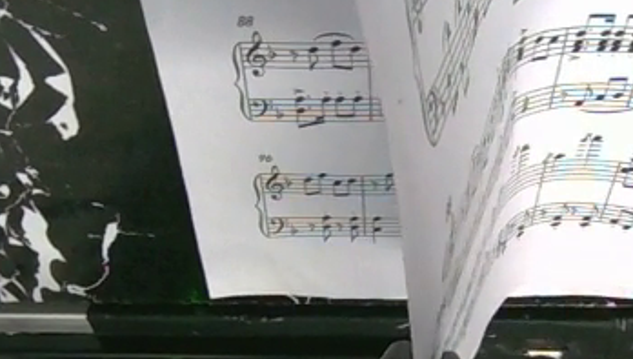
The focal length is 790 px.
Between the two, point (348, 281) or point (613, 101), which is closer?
point (613, 101)

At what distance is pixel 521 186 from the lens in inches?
8.43

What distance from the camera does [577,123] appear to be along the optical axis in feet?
0.660

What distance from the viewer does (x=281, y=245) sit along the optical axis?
0.812 ft

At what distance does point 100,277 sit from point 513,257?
0.138 meters

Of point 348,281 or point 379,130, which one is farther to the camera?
point 348,281

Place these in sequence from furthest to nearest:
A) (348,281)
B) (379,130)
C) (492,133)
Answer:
(348,281) > (379,130) > (492,133)

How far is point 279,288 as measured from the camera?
26.2cm

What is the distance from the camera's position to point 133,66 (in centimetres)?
21.7

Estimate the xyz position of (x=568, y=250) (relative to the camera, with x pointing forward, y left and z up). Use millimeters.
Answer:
(230, -76, -21)

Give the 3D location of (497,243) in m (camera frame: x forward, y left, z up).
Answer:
(0.226, -0.053, -0.019)

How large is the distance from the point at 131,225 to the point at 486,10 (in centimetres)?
13.4

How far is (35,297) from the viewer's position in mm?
288

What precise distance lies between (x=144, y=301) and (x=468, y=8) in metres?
0.163

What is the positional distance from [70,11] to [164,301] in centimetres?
10.8

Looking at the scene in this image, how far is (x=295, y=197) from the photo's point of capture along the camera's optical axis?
9.23 inches

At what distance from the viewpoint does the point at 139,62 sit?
8.50 inches

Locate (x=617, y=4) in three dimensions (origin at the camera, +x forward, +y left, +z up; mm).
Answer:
(180, -70, 41)

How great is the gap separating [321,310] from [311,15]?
0.367ft

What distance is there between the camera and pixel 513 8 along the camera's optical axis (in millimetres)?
182

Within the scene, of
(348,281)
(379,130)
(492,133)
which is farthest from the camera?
(348,281)
